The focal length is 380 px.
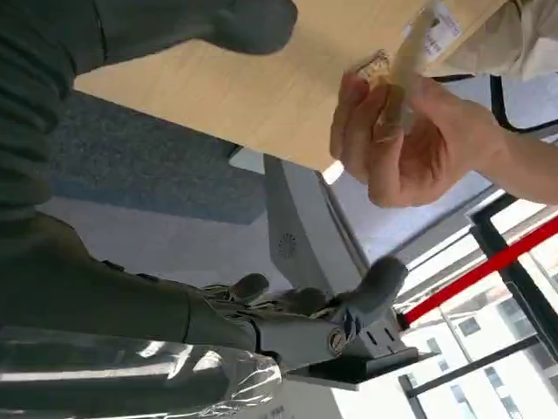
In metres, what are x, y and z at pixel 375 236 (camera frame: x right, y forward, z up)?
(0.776, 2.974, -0.213)

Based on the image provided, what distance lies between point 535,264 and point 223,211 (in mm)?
2572

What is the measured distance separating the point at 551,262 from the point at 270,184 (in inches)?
102.82

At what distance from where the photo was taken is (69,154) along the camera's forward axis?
1.40 m

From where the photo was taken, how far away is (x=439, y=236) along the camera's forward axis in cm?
318.4

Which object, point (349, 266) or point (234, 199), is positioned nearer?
point (349, 266)

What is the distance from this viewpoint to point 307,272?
1.27 m

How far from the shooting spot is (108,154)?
1.45m

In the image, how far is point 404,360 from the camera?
111.1 cm

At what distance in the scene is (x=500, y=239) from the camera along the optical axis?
298.7cm

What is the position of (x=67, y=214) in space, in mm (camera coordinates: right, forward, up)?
(-880, 1641, -20)

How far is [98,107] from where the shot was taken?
4.179ft

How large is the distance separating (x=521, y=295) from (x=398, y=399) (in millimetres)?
1431

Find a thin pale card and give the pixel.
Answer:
(410, 48)

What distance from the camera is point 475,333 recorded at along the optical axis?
3.10 m

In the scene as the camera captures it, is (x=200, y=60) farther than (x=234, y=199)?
No

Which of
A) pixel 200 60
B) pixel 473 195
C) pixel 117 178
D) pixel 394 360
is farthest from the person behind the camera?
pixel 473 195

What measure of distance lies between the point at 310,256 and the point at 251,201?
790 mm
